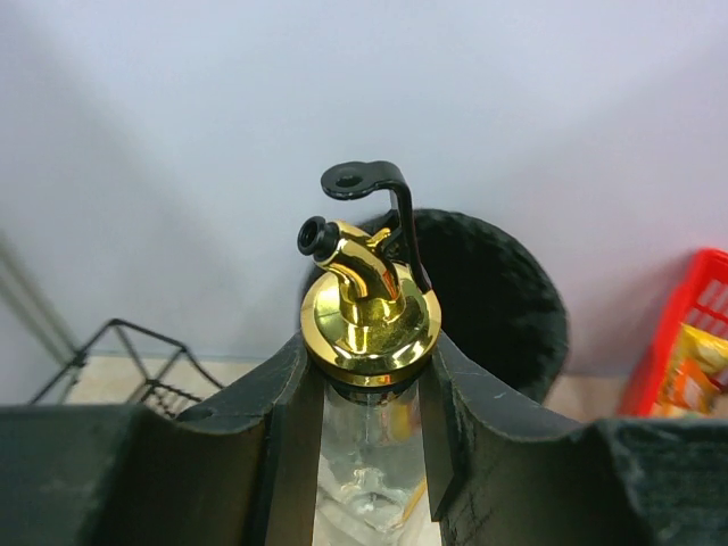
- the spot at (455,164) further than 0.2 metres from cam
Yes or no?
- Yes.
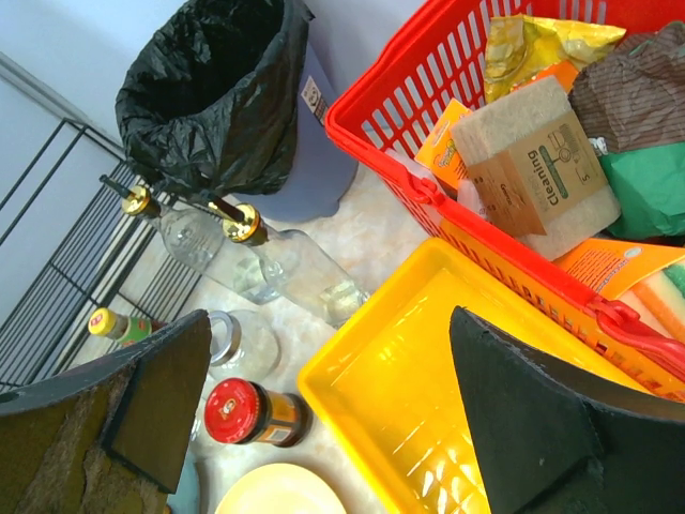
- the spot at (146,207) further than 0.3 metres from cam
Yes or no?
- Yes.
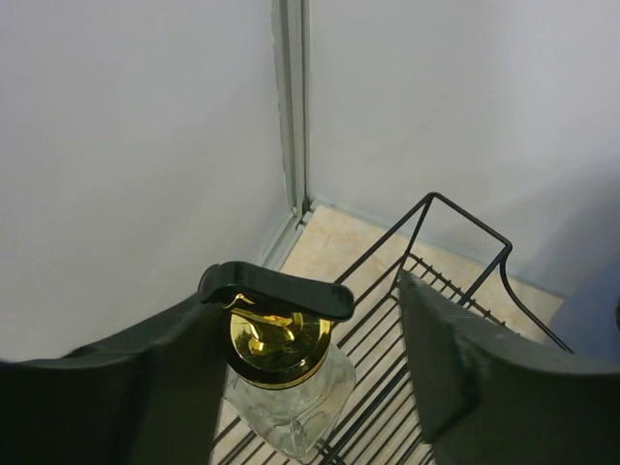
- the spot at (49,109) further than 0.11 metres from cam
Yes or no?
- Yes.
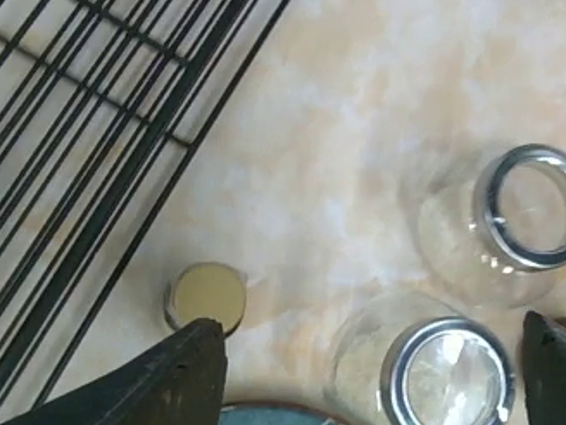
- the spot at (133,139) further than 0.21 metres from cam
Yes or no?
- Yes.
